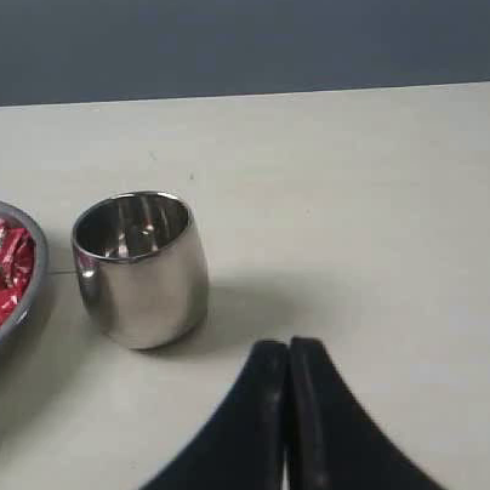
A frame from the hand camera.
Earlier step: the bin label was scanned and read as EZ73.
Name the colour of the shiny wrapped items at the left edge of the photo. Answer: Red
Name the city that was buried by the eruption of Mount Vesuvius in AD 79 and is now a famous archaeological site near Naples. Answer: The city was Pompeii.
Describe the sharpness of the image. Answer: Slightly soft and grainy
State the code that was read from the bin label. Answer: The bin label was read as EZ73.
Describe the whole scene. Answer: A shiny metal cup stands on a pale tabletop, next to a partly visible metal bowl holding shiny red items. Dark gripper fingers reach in from the bottom of the view. A plain grey-blue area lies beyond the table's far edge.
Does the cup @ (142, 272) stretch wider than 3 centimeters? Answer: yep
